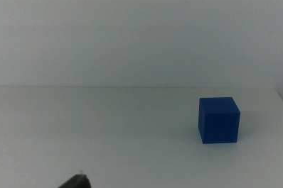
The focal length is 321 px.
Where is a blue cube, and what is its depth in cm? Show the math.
Pixel: (217, 119)
Opposite edges: (219, 97), (219, 142)
Size in pixels = 142 - 97 = 45 px
Real size ~ 6.9 cm
Depth = focal length * real size / size in pixels = 321 * 6.9 / 45 = 49.2 cm
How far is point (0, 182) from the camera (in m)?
0.38
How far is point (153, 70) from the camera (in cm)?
64.1
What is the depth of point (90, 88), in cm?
64.1
